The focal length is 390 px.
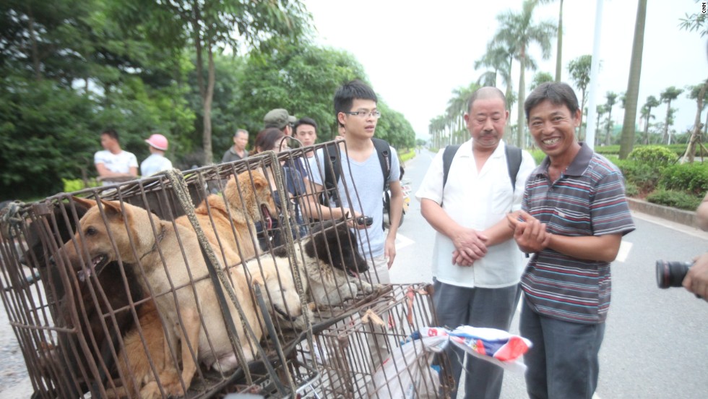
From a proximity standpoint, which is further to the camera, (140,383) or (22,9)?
(22,9)

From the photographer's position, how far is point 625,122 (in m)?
14.0

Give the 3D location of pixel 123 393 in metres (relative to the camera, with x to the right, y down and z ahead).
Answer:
(-0.92, 0.78, 1.55)

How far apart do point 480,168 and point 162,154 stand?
544 centimetres

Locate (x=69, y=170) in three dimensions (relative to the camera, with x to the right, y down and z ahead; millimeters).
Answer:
(-6706, -673, 9094)

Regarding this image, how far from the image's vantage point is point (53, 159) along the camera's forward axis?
28.7 feet

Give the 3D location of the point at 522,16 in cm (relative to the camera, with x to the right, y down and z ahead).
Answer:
(1354, -1470, 3095)

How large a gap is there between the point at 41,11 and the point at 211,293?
11205mm

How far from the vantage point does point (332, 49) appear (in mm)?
21453

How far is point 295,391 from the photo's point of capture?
1414mm

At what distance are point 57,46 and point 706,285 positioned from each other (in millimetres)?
12563

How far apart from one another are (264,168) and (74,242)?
717 mm

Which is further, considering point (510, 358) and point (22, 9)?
point (22, 9)

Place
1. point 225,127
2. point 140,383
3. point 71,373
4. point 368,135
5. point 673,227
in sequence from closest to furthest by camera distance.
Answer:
point 71,373 < point 140,383 < point 368,135 < point 673,227 < point 225,127

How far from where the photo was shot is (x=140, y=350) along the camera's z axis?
5.62ft

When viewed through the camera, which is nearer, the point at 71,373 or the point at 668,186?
the point at 71,373

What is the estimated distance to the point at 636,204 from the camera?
34.4 ft

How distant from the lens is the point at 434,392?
197 centimetres

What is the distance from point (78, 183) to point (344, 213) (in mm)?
8287

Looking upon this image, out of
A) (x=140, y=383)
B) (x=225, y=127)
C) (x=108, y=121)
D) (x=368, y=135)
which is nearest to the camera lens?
(x=140, y=383)

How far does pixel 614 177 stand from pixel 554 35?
108 ft

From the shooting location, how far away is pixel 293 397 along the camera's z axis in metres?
1.42

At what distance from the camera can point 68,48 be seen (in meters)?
9.80
